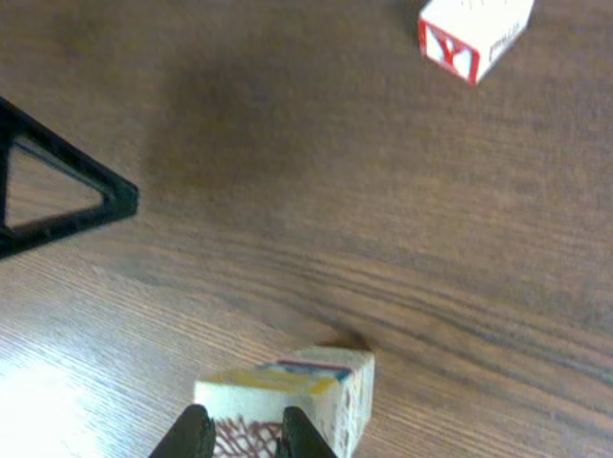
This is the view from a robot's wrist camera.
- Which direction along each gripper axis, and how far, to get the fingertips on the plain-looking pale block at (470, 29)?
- 9.2 cm right, 7.7 cm up, 13.7 cm forward
